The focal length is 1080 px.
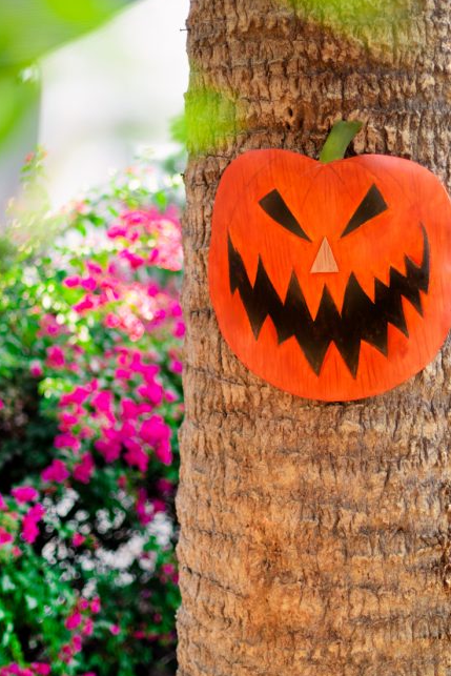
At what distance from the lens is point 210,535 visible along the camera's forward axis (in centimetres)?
208

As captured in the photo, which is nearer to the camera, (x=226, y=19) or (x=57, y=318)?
(x=226, y=19)

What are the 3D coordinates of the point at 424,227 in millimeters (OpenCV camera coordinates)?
(356, -198, 1924)

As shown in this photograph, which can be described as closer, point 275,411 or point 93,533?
point 275,411

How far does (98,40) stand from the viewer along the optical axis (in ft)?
1.51

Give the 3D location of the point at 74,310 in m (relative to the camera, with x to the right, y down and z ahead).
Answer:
(-0.56, -0.10, 3.96)

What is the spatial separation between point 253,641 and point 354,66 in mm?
1077

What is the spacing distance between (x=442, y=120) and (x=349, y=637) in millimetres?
955

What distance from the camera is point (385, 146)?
1.93m

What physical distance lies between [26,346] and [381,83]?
237cm

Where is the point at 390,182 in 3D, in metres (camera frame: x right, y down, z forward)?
(0.29, -0.28, 1.90)

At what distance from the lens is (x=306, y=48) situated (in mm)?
1868

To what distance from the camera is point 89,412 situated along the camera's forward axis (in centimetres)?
374

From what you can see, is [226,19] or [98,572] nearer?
[226,19]

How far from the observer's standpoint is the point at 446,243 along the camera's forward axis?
6.41 feet

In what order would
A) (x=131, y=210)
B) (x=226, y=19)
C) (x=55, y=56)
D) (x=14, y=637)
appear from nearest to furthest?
(x=55, y=56), (x=226, y=19), (x=14, y=637), (x=131, y=210)

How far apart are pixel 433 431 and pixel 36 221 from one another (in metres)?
1.76

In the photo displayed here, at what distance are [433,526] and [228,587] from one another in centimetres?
41

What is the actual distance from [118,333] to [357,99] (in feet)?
7.75

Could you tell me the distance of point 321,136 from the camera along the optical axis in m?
1.92

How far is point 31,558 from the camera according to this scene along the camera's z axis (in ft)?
11.8

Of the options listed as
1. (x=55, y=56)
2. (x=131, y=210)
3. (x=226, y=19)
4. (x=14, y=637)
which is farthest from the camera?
(x=131, y=210)

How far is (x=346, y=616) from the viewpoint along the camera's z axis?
197 centimetres
